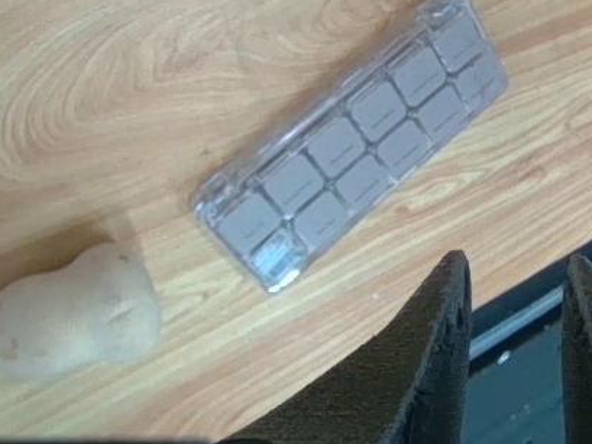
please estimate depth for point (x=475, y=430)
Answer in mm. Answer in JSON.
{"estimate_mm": 483}
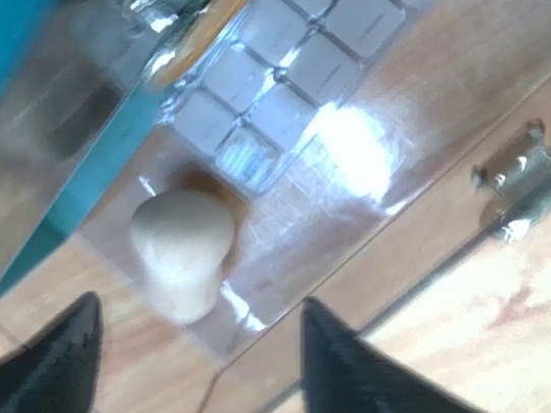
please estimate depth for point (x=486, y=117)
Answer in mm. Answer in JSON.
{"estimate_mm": 243}
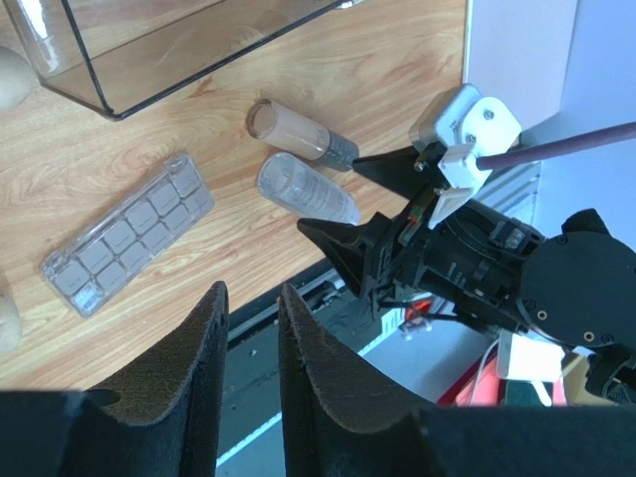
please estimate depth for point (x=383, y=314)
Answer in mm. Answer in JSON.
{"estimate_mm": 664}
